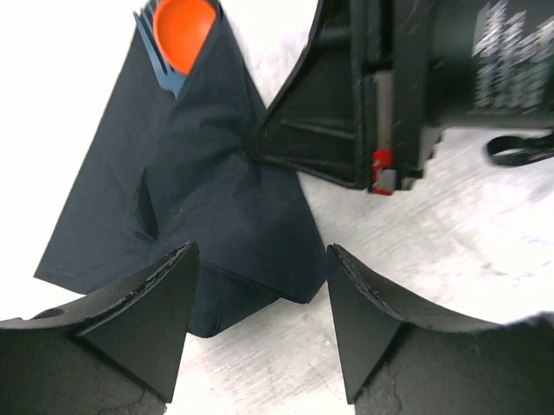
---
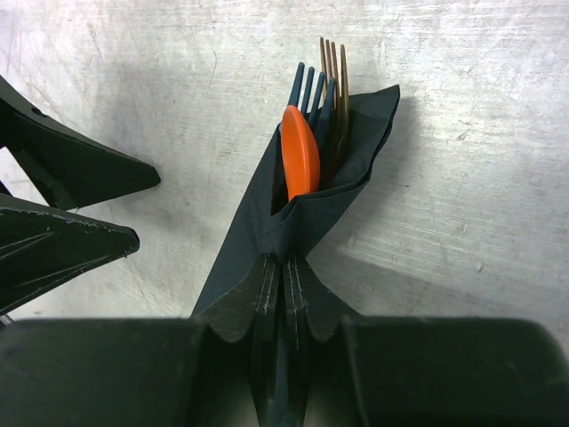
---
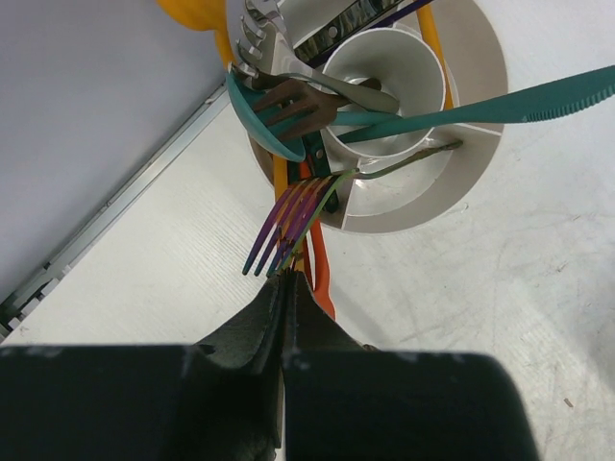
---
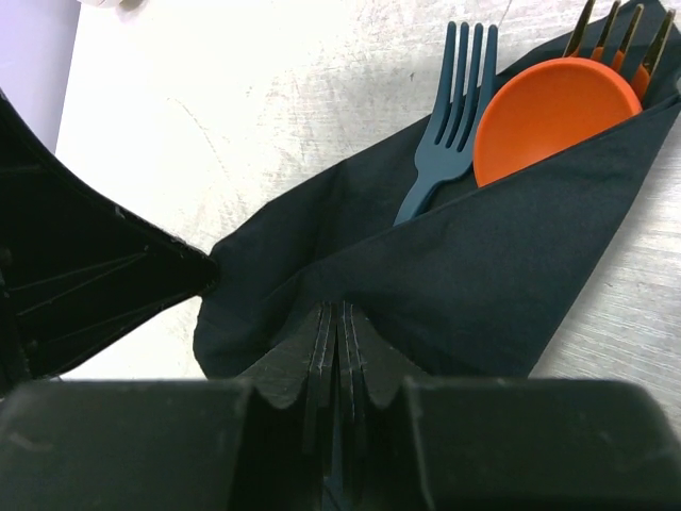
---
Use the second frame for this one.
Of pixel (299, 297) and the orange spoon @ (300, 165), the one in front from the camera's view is pixel (299, 297).
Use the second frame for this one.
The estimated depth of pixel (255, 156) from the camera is 19.1 cm.
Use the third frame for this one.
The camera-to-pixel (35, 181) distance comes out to 25.1 cm.
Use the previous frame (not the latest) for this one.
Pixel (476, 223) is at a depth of 31.1 cm.
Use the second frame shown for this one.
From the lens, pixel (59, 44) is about 29.5 cm away.
